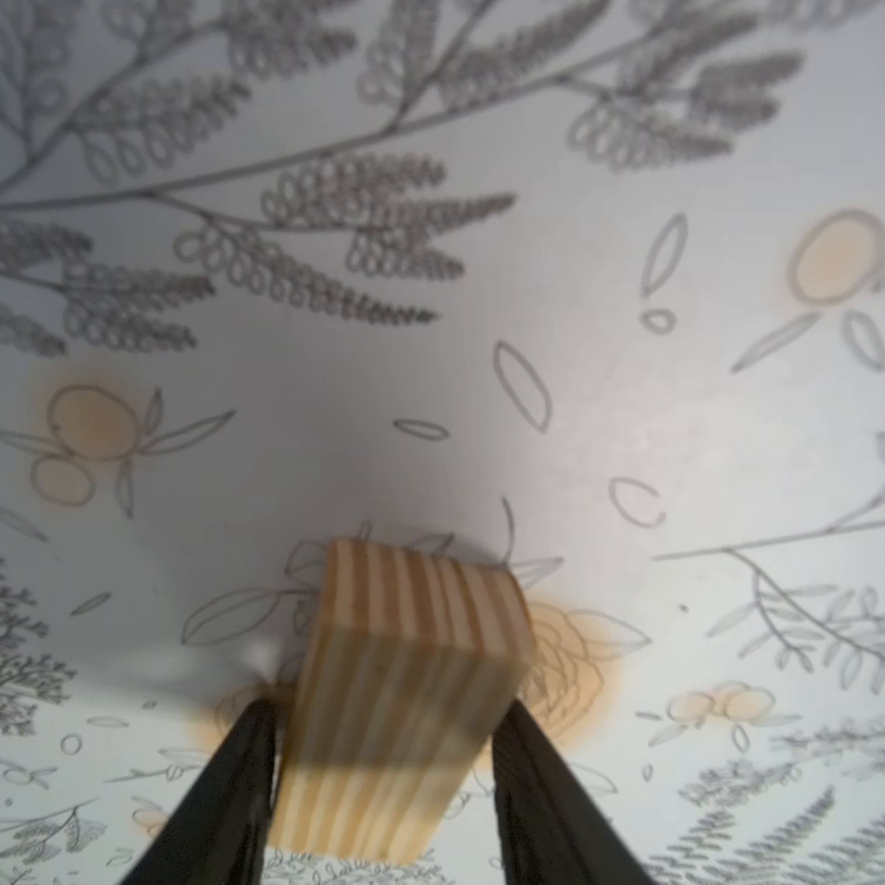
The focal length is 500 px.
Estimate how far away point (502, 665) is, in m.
0.070
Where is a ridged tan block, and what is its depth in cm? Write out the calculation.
Position in the image: (415, 668)
Endpoints: (296, 688), (491, 731)
Span in the image = √((491 - 296)² + (731 - 688)²) = 200 px
True span ≈ 3.1 cm
Distance from the camera = focal length · true span / span in the image = 500 · 3.1 / 200 = 7.8 cm
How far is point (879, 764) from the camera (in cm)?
10.1
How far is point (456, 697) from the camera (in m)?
0.074
